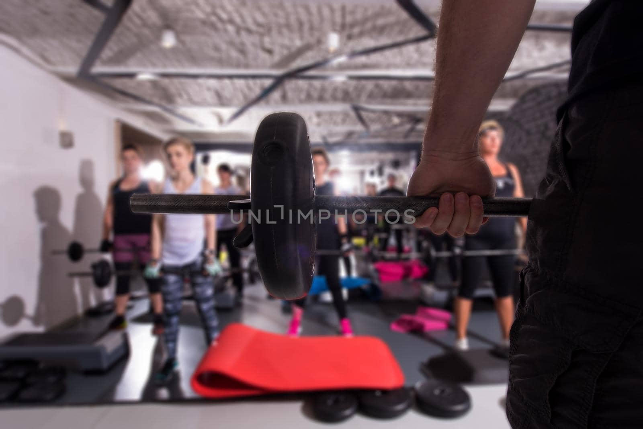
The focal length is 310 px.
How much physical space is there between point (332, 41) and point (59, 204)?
3.00m

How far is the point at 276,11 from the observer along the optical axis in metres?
2.38

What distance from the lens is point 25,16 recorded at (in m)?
2.29

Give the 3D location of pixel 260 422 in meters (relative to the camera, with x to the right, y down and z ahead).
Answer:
(-0.30, 1.03, 1.54)

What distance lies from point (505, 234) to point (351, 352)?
4.33ft

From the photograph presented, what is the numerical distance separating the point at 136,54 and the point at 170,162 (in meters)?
1.75

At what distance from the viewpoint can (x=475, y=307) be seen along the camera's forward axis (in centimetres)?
344

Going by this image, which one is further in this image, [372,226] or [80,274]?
[372,226]

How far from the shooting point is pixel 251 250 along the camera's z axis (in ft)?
17.3

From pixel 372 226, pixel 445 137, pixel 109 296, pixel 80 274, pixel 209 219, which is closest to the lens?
pixel 445 137

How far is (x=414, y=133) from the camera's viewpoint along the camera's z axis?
24.6ft

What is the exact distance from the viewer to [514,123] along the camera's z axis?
15.8 feet

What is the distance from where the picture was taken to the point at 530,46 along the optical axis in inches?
117

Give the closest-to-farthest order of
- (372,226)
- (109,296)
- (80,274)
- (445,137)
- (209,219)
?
(445,137)
(209,219)
(80,274)
(109,296)
(372,226)

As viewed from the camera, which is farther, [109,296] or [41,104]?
[109,296]

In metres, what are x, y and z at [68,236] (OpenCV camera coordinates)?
(-2.58, 0.23, 3.18)

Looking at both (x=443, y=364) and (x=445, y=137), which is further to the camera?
(x=443, y=364)

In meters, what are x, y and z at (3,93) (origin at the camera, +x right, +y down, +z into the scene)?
(-2.46, -0.94, 2.42)

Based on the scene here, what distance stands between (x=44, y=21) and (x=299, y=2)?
1.96 metres

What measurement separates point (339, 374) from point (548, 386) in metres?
1.51

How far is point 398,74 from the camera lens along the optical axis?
3547mm

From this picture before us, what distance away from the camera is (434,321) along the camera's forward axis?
9.52 feet

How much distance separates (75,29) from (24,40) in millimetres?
515
